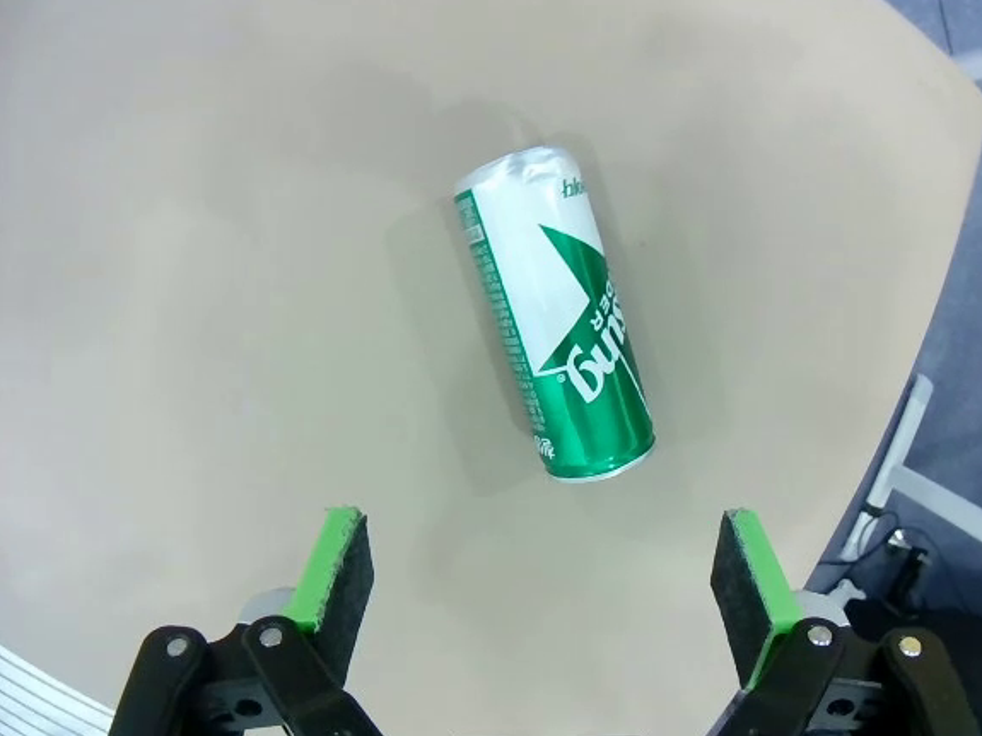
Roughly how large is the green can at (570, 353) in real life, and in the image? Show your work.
True size ≈ 13.6 cm
Edge pixels: (508, 156), (609, 477)
Size in the image = √((609 - 508)² + (477 - 156)²) = 337 px
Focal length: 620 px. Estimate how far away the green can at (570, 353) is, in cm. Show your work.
Distance = focal length × true size / size in the image = 620 × 13.6 / 337 = 25.0 cm
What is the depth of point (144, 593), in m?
0.277
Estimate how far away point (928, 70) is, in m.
0.295
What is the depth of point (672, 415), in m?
0.307
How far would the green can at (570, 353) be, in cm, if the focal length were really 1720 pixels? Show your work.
Distance = focal length × true size / size in the image = 1720 × 13.6 / 337 = 69.4 cm
